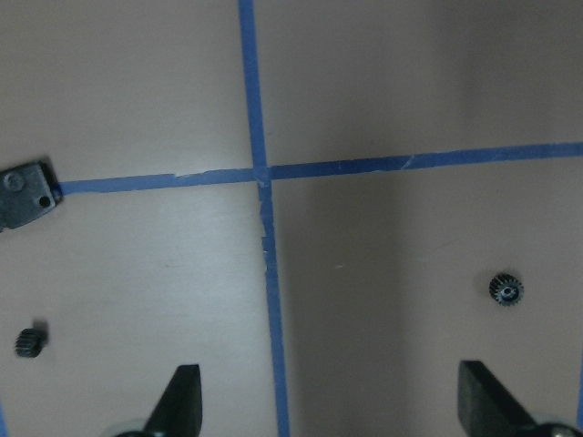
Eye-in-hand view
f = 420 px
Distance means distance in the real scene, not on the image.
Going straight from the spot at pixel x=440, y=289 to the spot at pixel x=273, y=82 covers 0.195 m.
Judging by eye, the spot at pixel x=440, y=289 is 0.321 m from the camera.
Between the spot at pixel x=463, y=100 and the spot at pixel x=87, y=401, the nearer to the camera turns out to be the spot at pixel x=463, y=100.
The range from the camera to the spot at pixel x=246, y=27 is 0.283 m.
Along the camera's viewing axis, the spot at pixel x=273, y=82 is 0.290 m out.
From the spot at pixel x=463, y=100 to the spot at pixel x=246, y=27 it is 0.155 m.
